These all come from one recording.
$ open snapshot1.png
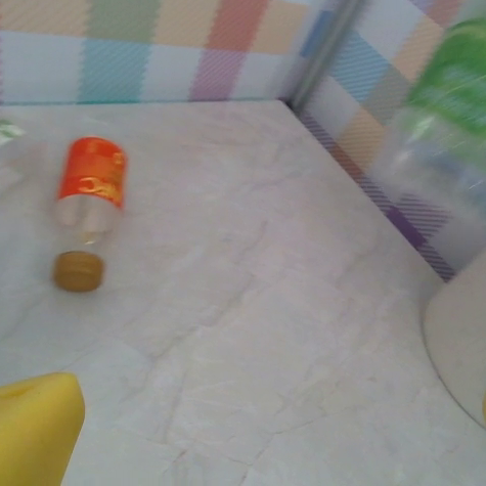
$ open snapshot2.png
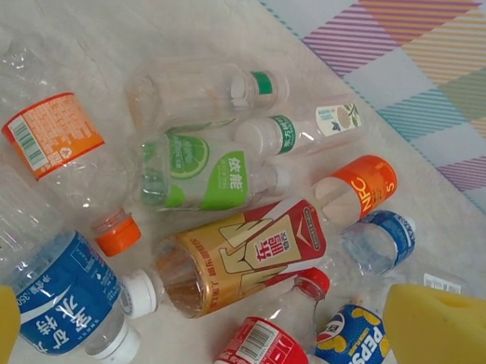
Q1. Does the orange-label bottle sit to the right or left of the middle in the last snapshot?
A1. left

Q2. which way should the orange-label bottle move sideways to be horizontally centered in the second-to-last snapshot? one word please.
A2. right

